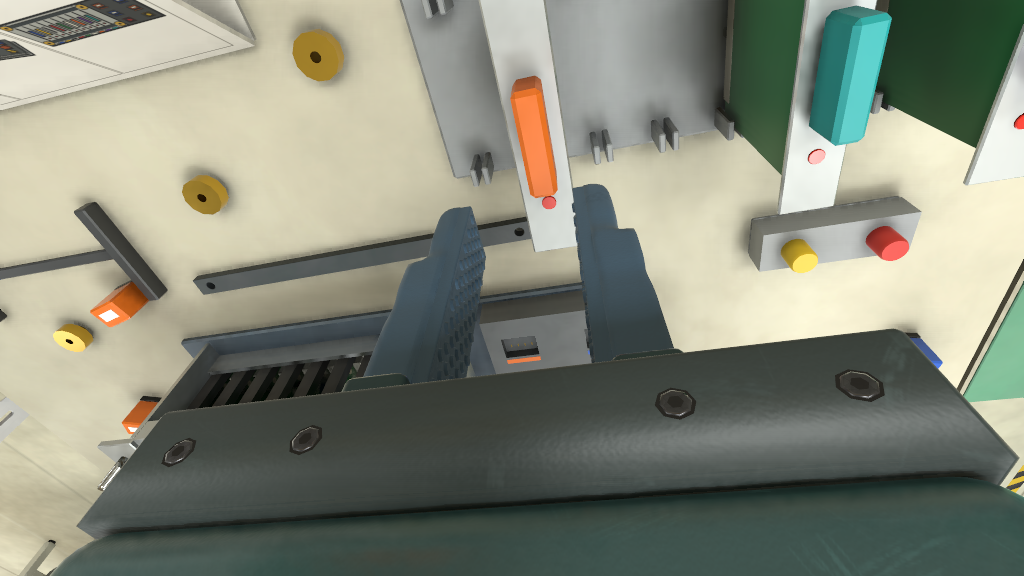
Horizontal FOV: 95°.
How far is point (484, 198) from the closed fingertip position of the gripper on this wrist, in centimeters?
21.0

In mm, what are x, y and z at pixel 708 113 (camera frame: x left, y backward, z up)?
(-127, -304, 113)

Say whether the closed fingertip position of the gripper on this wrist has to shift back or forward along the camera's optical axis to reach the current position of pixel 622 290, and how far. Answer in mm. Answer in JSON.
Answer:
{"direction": "back", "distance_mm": 54}

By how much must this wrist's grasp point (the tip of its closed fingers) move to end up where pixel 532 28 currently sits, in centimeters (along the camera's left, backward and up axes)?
(-0.3, -3.3, 8.1)

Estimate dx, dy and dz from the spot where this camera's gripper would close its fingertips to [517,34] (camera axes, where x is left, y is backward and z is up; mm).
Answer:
(3, -35, 79)

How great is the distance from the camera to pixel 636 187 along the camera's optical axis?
0.343 meters

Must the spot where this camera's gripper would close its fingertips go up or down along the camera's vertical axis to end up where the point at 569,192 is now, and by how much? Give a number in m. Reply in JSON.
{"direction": "up", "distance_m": 0.025}

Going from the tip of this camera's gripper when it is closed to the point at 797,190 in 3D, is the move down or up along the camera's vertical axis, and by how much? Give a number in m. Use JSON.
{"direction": "up", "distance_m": 0.025}

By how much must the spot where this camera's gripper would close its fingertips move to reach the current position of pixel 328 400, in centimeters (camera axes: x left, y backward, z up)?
(3.3, 7.9, -3.8)

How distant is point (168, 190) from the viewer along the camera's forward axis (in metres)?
0.363

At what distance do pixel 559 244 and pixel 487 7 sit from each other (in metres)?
0.111

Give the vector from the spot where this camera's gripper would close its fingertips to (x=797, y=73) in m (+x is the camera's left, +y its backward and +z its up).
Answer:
(-0.111, -0.039, 0.066)

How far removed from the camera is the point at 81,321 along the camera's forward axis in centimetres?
45.3

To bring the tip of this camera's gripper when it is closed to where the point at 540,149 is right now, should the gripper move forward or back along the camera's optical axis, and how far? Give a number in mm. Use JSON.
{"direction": "forward", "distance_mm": 39}

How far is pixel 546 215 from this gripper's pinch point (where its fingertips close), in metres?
0.085

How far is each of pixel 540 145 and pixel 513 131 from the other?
2.6 centimetres

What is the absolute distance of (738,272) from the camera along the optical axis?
1.260ft

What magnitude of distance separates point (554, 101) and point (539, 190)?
1.51 inches

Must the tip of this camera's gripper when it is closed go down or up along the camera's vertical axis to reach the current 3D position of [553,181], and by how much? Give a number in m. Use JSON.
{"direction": "up", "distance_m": 0.024}

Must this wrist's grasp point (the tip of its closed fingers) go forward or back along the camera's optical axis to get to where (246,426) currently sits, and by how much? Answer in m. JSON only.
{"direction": "back", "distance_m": 0.080}
